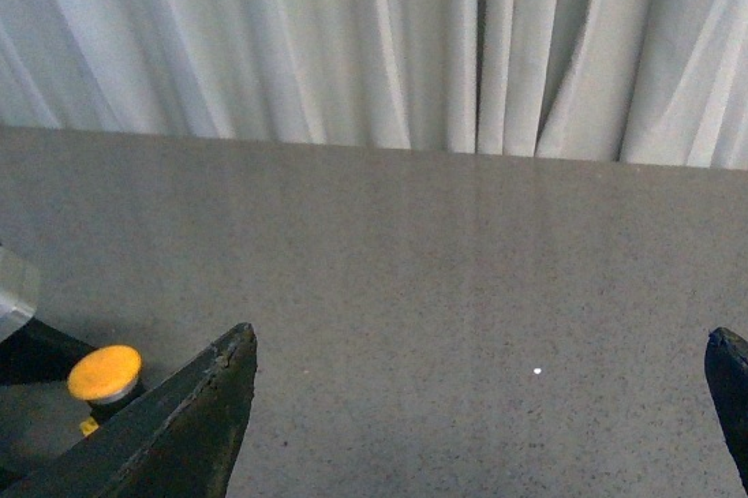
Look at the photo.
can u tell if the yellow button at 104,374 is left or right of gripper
left

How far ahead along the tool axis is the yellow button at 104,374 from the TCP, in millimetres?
148 mm

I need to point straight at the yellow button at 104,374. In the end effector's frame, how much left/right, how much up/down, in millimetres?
left by 200 mm / down by 163 mm

